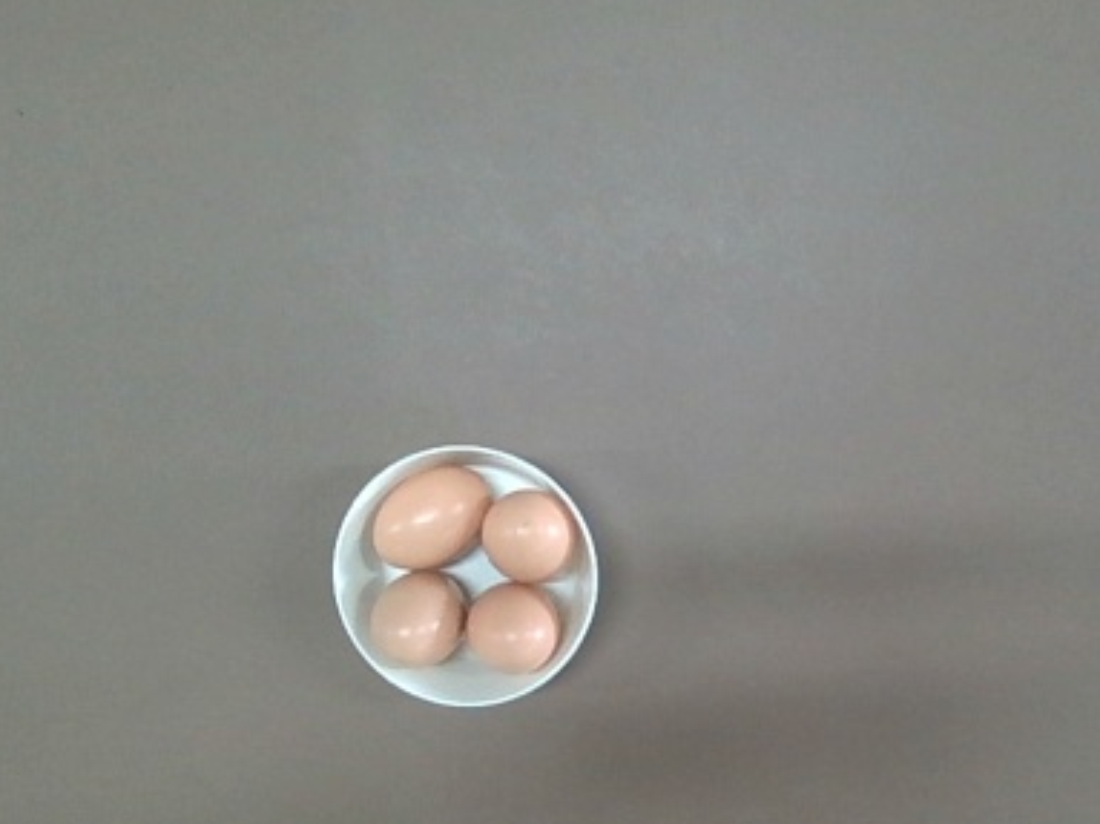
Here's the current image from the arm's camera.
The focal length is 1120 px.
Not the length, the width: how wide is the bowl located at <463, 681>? The bowl located at <463, 681> is roughly 4.7 inches across.
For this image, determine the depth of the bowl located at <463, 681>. From the viewpoint of this photo, the bowl located at <463, 681> is 20.4 inches away.
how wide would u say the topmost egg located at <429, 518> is The topmost egg located at <429, 518> is roughly 1.9 inches across.
